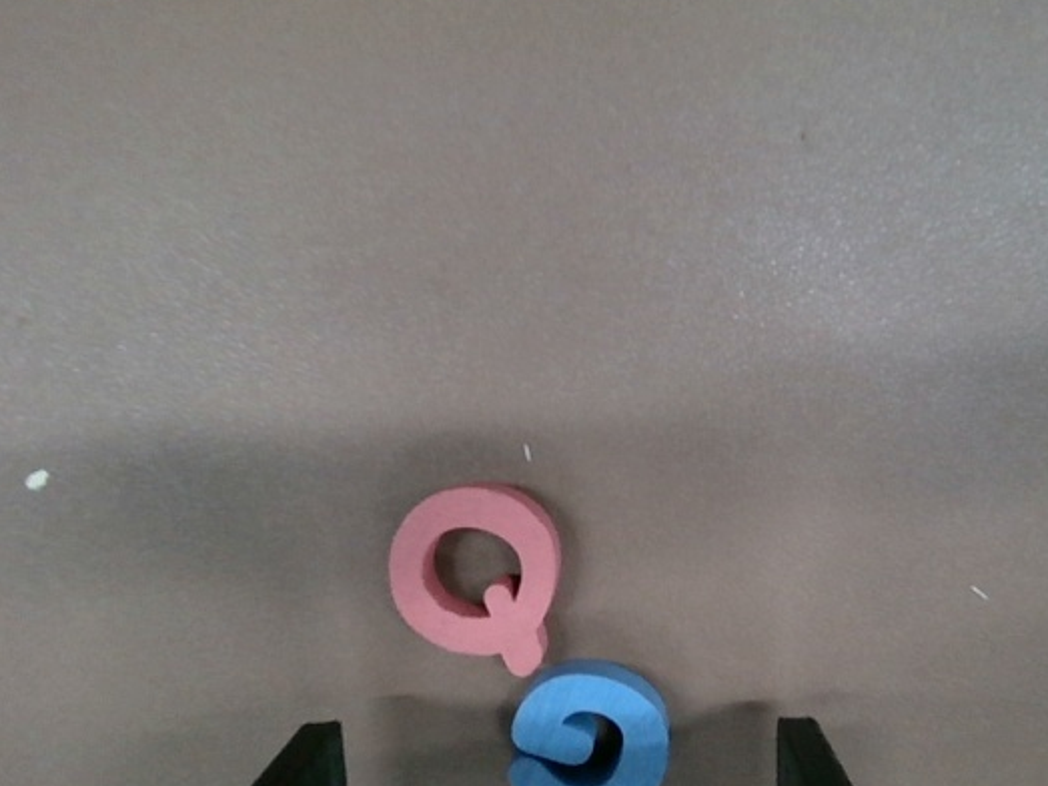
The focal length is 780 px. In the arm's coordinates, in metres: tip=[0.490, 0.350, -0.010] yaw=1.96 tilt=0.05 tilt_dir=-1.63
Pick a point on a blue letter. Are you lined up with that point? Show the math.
Blue letter: at (592, 742)
Where the gripper would land: (560, 736)
Offset right in the image: about 0.007 m
Offset up in the image: about 0.005 m
Image right, in the arm's axes = (cos(yaw), sin(yaw)) = (cos(1.96), sin(1.96)) = (-0.379, 0.925)
Image up, in the arm's axes = (-sin(yaw), cos(yaw)) = (-0.925, -0.379)
Move = offset right * image right + offset up * image up = 0.007 * (-0.379, 0.925) + 0.005 * (-0.925, -0.379) = (-0.007, 0.005) m
Goal = tip + move = (0.490, 0.350) + (-0.007, 0.005) = (0.483, 0.355) m
Distance to move = sqrt((-0.007)^2 + 0.005^2) = 0.009 m
Lined up (within 0.02 m)? 0.009 < 0.02, so yes
